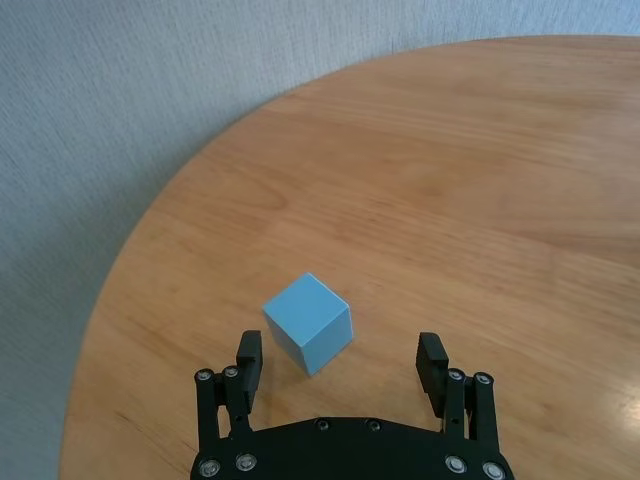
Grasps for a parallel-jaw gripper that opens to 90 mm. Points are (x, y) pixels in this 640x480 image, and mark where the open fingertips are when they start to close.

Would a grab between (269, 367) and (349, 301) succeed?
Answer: Yes

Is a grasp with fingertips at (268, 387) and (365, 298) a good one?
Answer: Yes

